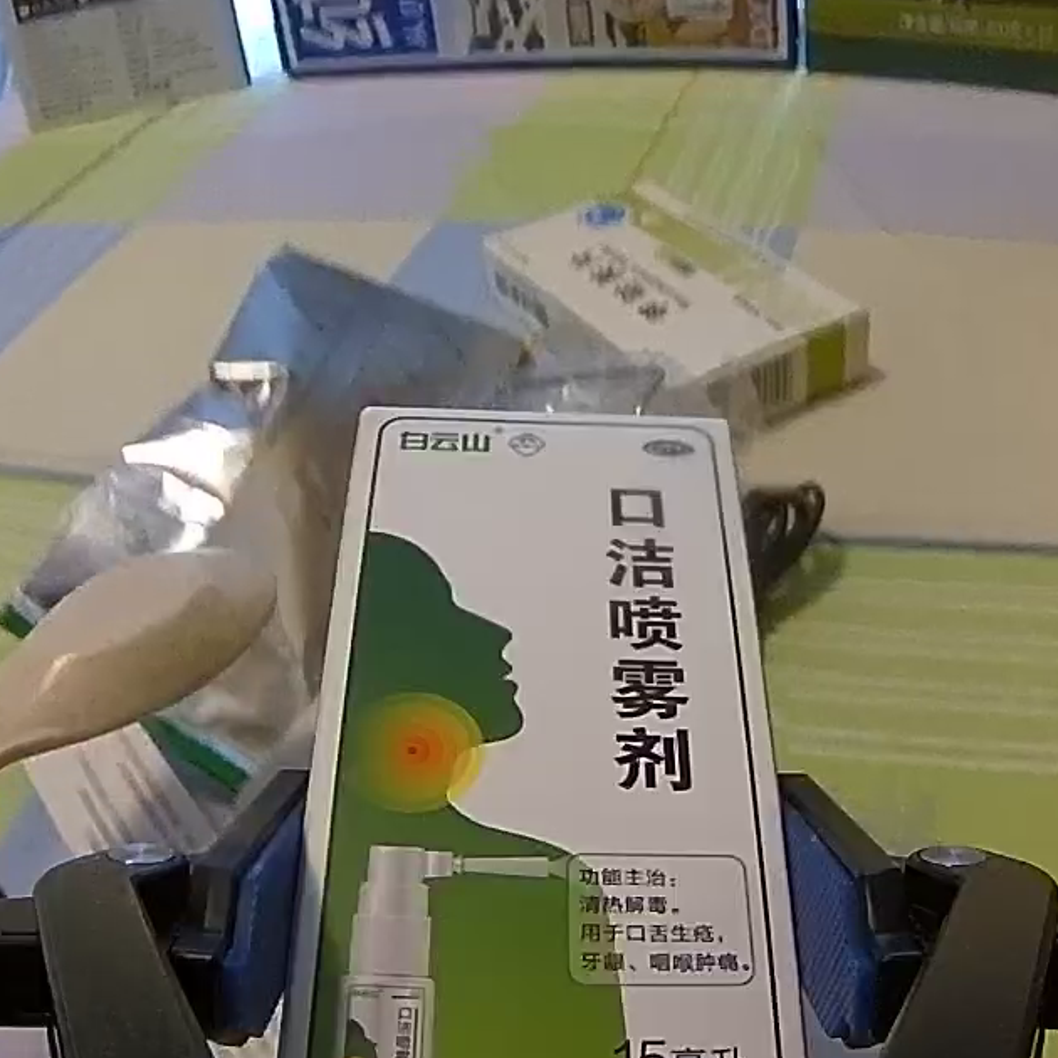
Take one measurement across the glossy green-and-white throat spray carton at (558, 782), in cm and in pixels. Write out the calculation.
Real size ≈ 4.9 cm
Edges: (314, 776), (775, 789)
Size in the image = √((775 - 314)² + (789 - 776)²) = 461 px
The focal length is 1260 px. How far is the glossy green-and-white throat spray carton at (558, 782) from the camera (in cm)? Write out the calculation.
Distance = focal length × real size / size in the image = 1260 × 4.9 / 461 = 13.4 cm
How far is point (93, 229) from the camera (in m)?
0.545
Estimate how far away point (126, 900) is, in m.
0.088
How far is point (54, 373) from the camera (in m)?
0.447
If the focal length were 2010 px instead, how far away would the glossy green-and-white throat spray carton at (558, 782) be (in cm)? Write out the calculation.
Distance = focal length × real size / size in the image = 2010 × 4.9 / 461 = 21.4 cm
